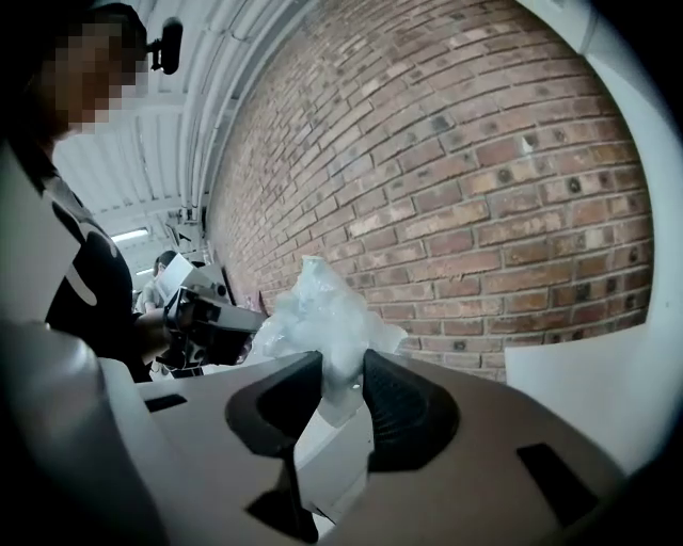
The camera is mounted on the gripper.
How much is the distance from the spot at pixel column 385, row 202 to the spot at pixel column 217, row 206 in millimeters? 2297 mm
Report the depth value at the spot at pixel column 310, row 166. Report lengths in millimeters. 582 mm
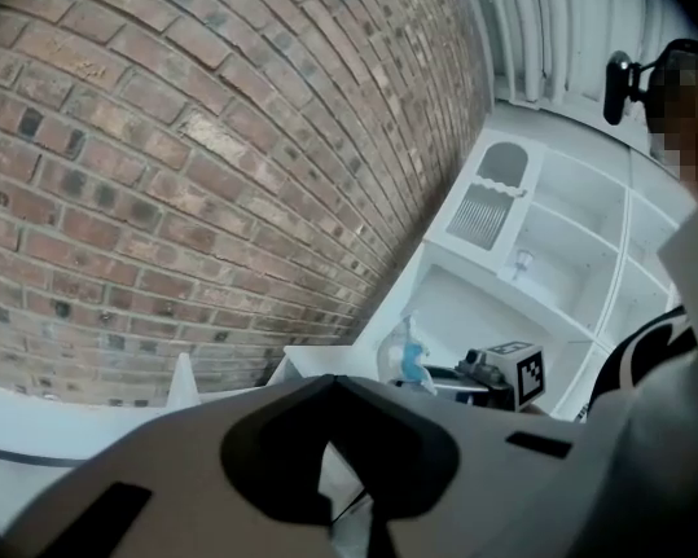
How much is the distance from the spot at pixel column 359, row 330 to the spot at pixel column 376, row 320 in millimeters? 278 mm
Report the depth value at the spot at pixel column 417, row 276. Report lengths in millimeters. 880 mm
